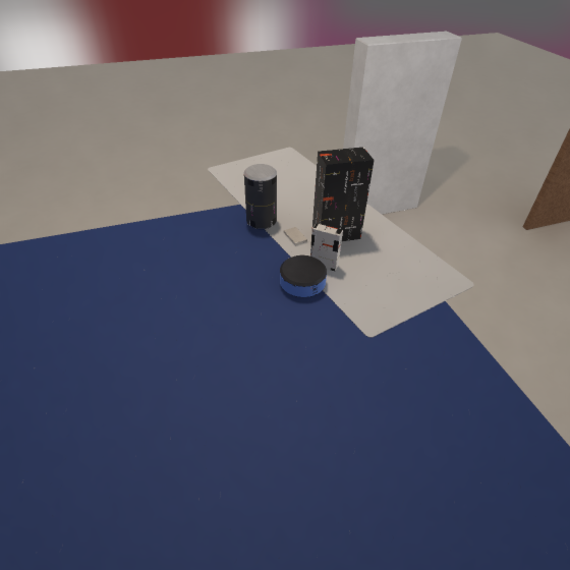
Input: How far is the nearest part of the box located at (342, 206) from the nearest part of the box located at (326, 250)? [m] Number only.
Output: 0.047
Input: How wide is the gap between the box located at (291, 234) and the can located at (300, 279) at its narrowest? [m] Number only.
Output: 0.069
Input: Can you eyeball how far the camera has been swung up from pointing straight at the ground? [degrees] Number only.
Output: 47
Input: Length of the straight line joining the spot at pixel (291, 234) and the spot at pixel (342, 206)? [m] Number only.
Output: 0.126
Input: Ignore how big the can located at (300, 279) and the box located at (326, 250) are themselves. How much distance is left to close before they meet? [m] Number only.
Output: 0.012
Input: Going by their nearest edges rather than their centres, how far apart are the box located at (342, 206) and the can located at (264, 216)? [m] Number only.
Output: 0.079
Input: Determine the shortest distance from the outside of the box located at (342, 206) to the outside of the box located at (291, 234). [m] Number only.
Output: 0.021
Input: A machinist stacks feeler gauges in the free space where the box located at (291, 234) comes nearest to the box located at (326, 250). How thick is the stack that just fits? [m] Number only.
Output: 0.052
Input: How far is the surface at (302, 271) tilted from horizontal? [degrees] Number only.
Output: 0
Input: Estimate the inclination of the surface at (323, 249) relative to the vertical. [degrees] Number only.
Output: 0
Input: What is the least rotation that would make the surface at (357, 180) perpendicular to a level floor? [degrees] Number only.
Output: 0
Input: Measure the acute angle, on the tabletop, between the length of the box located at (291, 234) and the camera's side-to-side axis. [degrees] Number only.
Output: 62
